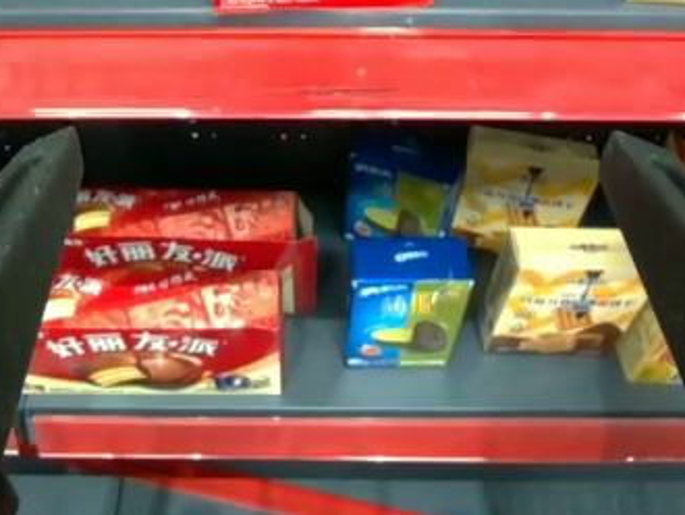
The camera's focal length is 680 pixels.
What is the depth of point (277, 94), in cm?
26.4
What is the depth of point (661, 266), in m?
0.104
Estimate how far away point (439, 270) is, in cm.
48.6
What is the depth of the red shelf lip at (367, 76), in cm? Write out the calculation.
Actual size: about 3.4 cm
Opposite edges: (367, 31), (367, 118)
Apparent size = 118 - 31 = 87 px
Depth = focal length * actual size / apparent size = 680 * 3.4 / 87 = 26.6 cm
